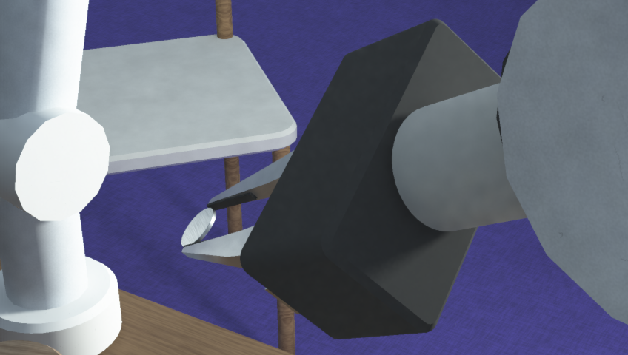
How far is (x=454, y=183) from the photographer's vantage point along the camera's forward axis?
40.0 cm

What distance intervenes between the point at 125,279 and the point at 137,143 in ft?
1.888

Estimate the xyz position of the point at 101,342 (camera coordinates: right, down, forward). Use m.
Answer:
(-0.128, 0.100, 0.705)

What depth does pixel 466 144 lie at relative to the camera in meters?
0.392

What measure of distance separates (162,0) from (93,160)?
9.674 ft

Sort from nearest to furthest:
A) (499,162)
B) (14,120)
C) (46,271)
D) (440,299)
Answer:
(499,162) < (440,299) < (14,120) < (46,271)

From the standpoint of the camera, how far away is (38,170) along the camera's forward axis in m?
0.634

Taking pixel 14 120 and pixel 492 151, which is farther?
pixel 14 120

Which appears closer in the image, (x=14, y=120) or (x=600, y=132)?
(x=600, y=132)

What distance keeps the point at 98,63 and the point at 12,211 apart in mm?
1338

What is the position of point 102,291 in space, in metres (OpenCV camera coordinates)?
(-0.128, 0.069, 0.709)

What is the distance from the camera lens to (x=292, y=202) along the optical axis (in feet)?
1.455

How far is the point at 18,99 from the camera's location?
2.079ft

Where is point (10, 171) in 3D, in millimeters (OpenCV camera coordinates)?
(-162, -3, 626)

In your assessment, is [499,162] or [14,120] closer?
[499,162]

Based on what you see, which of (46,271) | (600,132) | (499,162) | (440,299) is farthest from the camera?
(46,271)

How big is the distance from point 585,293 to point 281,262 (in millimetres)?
1815

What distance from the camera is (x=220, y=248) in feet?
1.759

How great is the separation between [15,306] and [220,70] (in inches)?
49.88

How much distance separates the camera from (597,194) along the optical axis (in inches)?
12.09

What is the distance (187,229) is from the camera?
59.1cm

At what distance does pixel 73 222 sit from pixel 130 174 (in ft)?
6.304

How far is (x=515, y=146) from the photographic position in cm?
32.0
